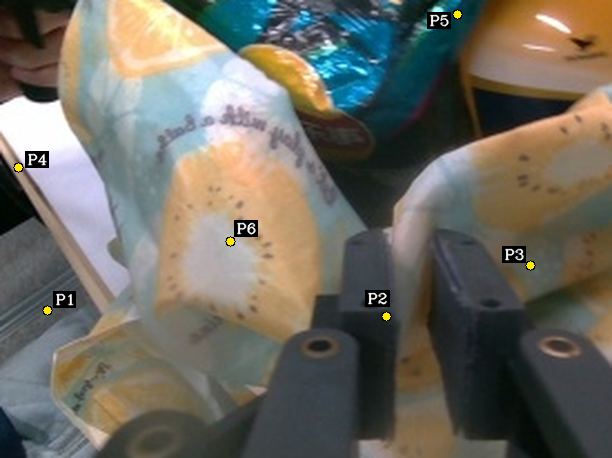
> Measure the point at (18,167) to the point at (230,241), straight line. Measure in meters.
0.437
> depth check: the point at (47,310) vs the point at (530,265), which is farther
point at (47,310)
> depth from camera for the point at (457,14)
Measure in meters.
0.133
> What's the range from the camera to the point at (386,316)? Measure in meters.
0.075
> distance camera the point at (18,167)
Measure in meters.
0.468
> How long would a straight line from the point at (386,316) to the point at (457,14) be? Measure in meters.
0.099
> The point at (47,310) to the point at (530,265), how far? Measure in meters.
1.446
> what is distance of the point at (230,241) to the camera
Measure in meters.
0.107
